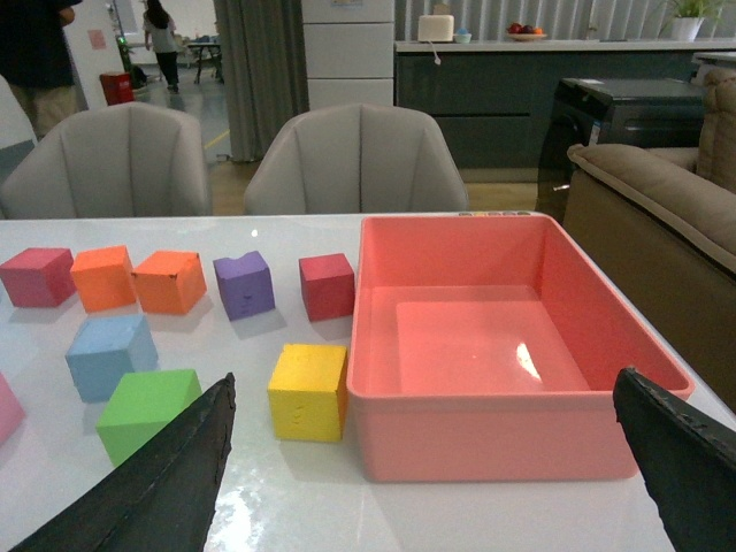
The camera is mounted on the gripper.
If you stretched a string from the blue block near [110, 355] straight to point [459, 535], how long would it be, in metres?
0.345 m or so.
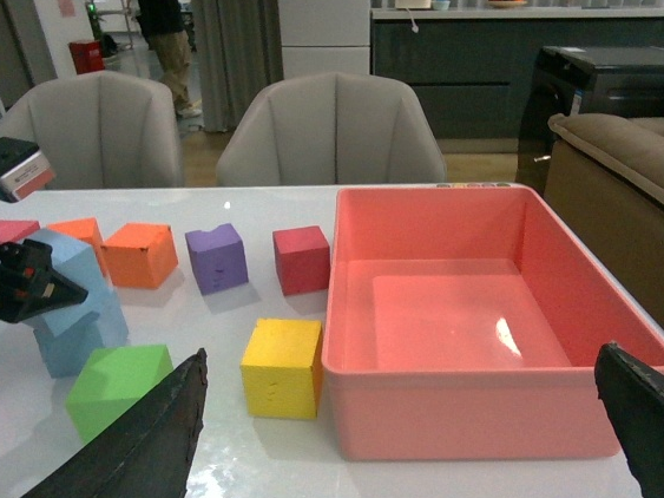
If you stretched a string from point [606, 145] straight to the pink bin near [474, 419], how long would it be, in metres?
1.364 m or so.
